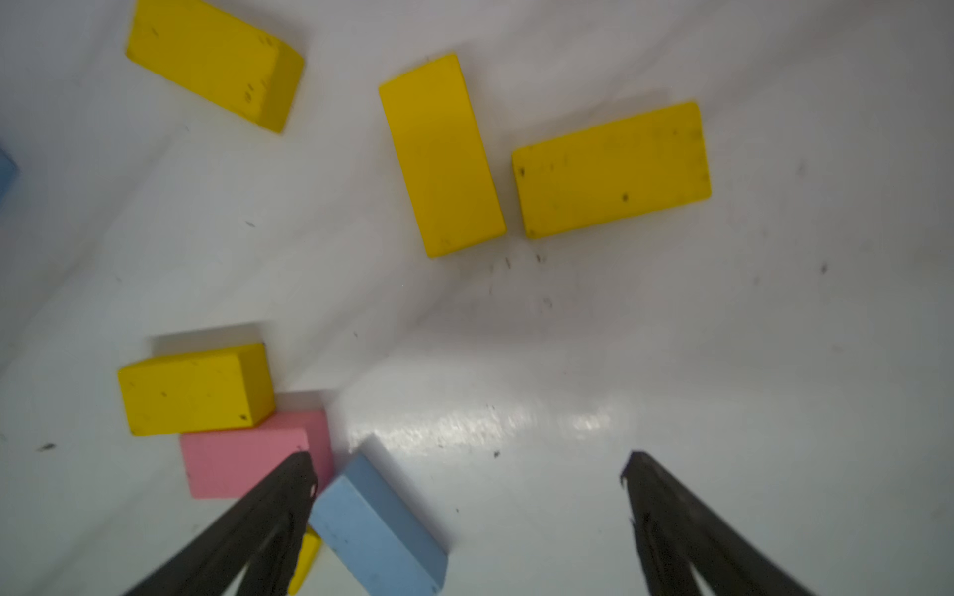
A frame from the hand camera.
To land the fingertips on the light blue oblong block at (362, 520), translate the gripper 0.044 m left, 0.057 m down and 0.022 m forward.
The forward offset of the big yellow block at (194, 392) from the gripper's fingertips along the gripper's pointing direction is 0.045 m.
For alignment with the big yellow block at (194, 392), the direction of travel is left.
